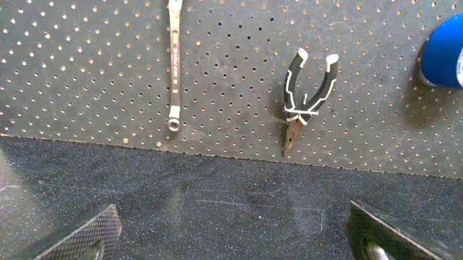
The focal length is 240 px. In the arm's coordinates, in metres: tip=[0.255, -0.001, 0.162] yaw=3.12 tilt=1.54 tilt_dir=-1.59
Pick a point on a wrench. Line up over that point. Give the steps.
Wrench: pixel (174, 72)
Going straight down, the gripper lands: below the image
Offset right in the image ≈ -0.086 m
Offset up in the image ≈ 0.244 m
Image right, in the arm's axes = (cos(yaw), sin(yaw)) = (cos(3.12), sin(3.12)) = (-1.000, 0.022)
Image up, in the arm's axes = (-sin(yaw), cos(yaw)) = (-0.022, -1.000)
Move = offset right × image right + offset up × image up = -0.086 × (-1.000, 0.022) + 0.244 × (-0.022, -1.000) = (0.081, -0.246) m
Goal = tip + move = (0.255, -0.001) + (0.081, -0.246) = (0.336, -0.247) m
Length of the move = √(0.081² + (-0.246)²) = 0.259 m
Lined up already (within 0.02 m)? 0.259 ≥ 0.02, so no
